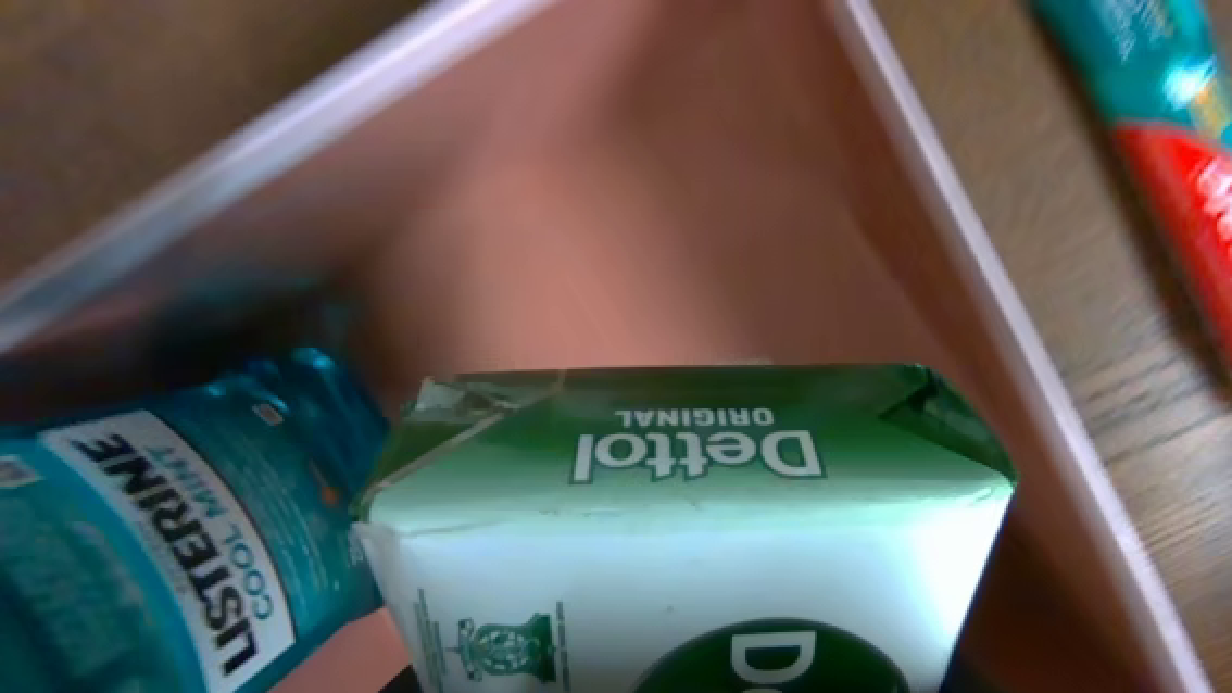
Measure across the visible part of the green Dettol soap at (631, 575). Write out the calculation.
Real size ~ 4.8 cm
Edge pixels: (377, 579), (981, 571)
Size in pixels = sqrt((981 - 377)**2 + (579 - 571)**2) = 604 px
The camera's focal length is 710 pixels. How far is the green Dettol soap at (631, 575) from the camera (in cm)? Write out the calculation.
Depth = focal length * real size / size in pixels = 710 * 4.8 / 604 = 5.6 cm
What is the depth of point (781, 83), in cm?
19.7
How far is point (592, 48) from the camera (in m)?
0.153
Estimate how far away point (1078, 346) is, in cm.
20.3
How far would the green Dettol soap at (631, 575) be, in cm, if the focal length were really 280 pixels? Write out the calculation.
Depth = focal length * real size / size in pixels = 280 * 4.8 / 604 = 2.2 cm
